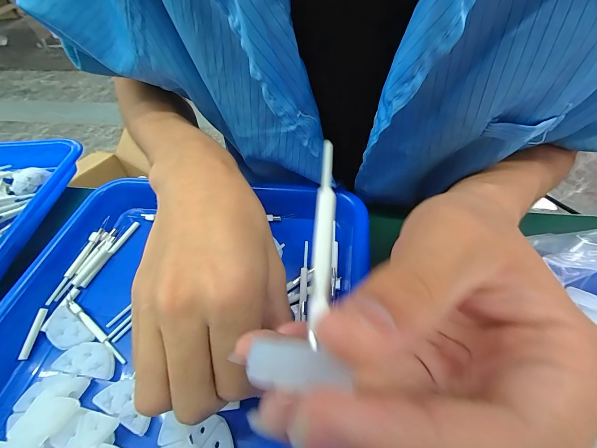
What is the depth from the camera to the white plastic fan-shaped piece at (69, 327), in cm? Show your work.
Edge pixels: (58, 306), (90, 341)
True size parallel to the image plane ~ 3.3 cm
Size in pixels = sqrt((90 - 58)**2 + (341 - 306)**2) = 47 px
Focal length ~ 280 px
Distance from the camera = focal length * true size / size in pixels = 280 * 3.3 / 47 = 19.7 cm
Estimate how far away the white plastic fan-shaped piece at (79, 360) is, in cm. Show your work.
Edge pixels: (53, 362), (114, 373)
True size parallel to the image plane ~ 4.0 cm
Size in pixels = sqrt((114 - 53)**2 + (373 - 362)**2) = 62 px
Distance from the camera = focal length * true size / size in pixels = 280 * 4.0 / 62 = 18.1 cm
